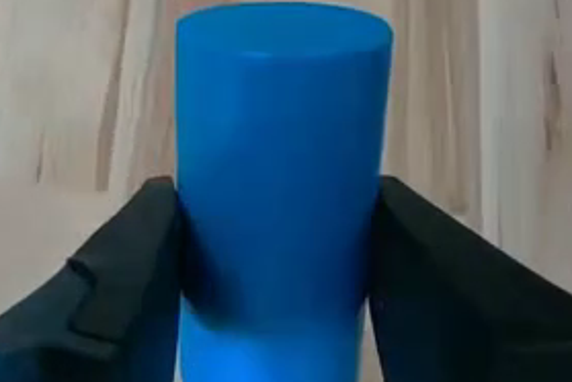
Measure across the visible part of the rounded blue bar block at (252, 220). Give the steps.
Physical size: about 2.5 cm
Edges: (189, 220), (368, 220)
Size in pixels = 368 - 189 = 179 px
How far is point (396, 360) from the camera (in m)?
0.09
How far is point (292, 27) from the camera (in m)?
0.09
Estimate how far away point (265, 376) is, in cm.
9.6
